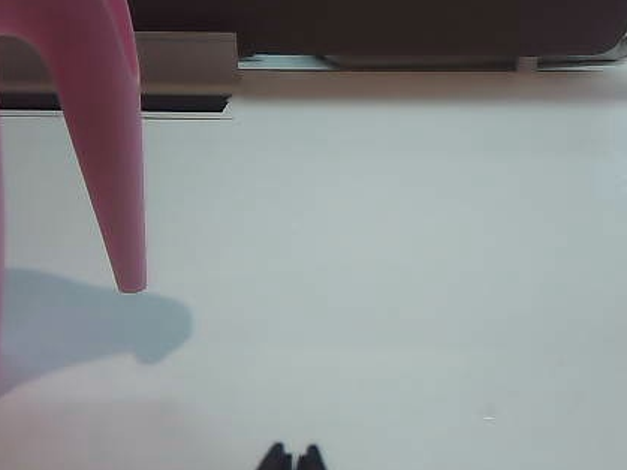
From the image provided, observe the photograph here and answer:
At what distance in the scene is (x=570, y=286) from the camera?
0.401 meters

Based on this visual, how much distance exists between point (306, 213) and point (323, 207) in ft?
0.049

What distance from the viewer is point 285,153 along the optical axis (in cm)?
58.7

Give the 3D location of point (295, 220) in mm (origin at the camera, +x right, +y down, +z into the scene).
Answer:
(-13, -10, 484)

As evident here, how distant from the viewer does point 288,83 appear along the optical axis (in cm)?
75.0

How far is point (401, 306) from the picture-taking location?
0.391 m

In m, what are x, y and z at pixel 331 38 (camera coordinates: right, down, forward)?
(0.020, -0.220, 0.752)

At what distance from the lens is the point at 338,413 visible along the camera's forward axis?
0.322m

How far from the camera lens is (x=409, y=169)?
0.549 m

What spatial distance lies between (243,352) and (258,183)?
0.659 feet

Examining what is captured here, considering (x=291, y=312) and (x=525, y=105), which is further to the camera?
(x=525, y=105)

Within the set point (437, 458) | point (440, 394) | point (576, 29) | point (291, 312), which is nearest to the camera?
point (437, 458)

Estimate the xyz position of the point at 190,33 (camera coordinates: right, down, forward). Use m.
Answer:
(-0.132, -0.217, 0.738)

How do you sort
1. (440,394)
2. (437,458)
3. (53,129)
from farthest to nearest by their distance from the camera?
(53,129) → (440,394) → (437,458)

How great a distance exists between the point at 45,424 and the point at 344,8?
548mm

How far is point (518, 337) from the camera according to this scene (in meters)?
0.362

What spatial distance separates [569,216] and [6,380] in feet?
1.195

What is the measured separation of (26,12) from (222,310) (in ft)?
0.655

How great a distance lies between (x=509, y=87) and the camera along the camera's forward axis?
714 millimetres

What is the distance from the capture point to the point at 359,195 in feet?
1.682

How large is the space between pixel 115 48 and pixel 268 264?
203mm

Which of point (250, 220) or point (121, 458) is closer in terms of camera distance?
point (121, 458)

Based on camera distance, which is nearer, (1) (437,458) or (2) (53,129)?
(1) (437,458)
